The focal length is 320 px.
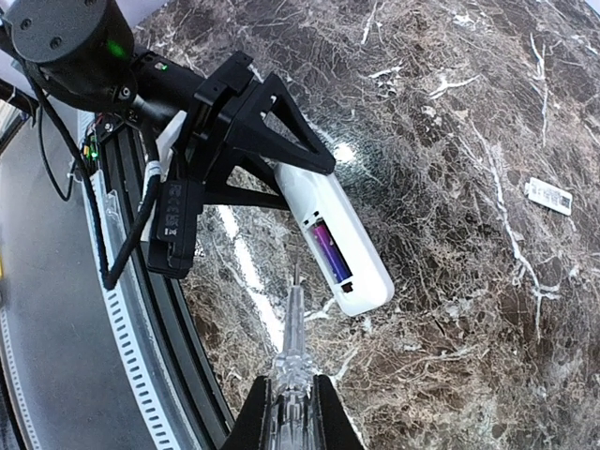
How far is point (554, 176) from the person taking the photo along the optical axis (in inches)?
9.85

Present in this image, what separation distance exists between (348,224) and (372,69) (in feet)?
0.726

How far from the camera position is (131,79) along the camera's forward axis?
0.587ft

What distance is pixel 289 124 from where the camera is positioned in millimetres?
213

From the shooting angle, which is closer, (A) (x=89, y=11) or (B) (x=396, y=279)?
(A) (x=89, y=11)

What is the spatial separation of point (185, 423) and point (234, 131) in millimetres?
319

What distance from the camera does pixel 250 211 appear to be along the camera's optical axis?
33.8 centimetres

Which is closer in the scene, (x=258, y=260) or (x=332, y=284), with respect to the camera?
(x=332, y=284)

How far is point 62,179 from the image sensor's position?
1.501 feet

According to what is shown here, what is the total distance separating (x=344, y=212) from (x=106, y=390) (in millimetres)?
389

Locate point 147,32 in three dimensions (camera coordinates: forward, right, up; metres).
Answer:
(0.482, -0.266, 0.359)

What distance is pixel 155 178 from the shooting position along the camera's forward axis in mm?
157

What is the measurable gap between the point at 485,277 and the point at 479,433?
152 millimetres

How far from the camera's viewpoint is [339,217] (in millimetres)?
216

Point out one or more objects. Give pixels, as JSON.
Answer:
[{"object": "thin clear pick", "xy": [293, 319]}]

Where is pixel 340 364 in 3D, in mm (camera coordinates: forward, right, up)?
(280, 46, -129)

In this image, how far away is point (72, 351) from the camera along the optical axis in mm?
376
